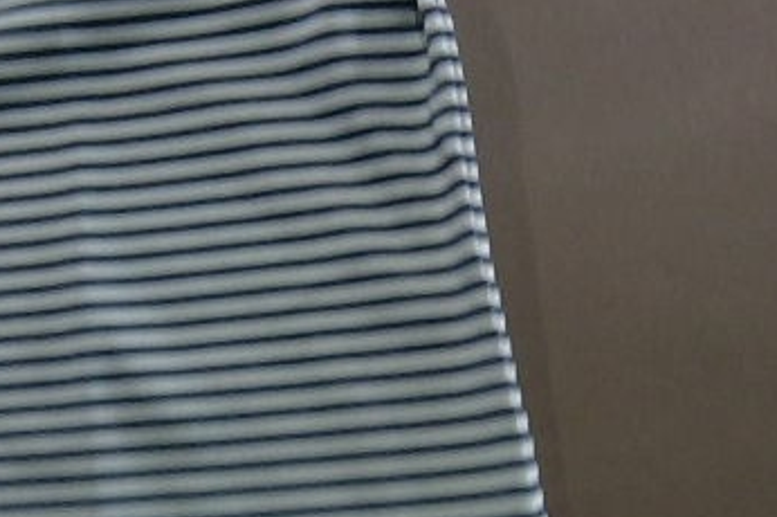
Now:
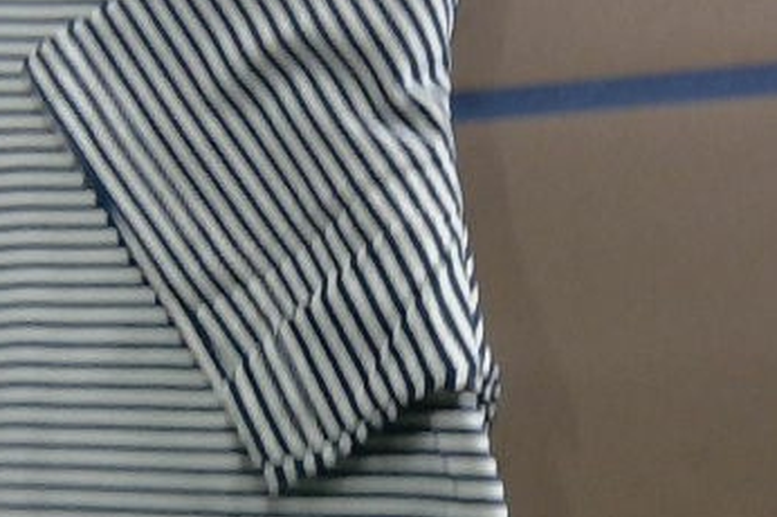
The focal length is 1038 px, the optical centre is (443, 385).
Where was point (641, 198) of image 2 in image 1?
out of view
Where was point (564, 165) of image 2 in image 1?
out of view
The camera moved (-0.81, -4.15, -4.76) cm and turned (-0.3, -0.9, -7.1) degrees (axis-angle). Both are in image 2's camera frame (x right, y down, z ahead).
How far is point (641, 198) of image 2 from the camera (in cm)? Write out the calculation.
In image 1: out of view, so can't triangulate
Depth: about 31.0 cm
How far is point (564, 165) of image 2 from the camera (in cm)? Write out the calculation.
In image 1: out of view, so can't triangulate
Depth: about 31.4 cm
